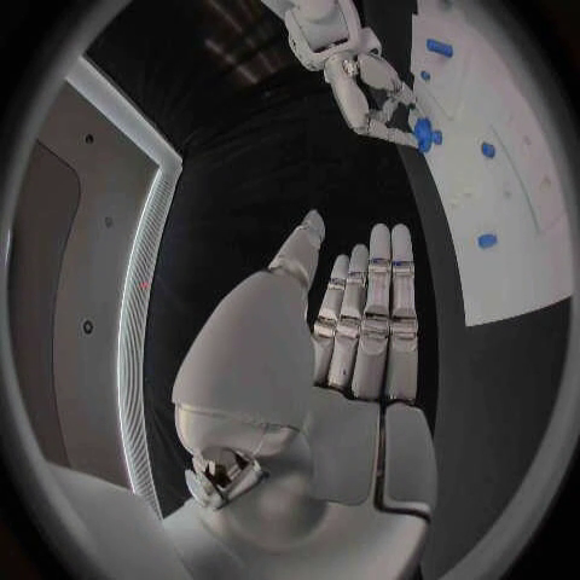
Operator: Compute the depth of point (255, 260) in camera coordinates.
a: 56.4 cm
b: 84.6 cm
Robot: b
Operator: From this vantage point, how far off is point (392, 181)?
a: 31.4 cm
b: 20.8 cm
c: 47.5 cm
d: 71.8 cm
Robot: d
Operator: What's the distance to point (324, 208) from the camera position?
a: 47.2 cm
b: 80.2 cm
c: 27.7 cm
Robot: b
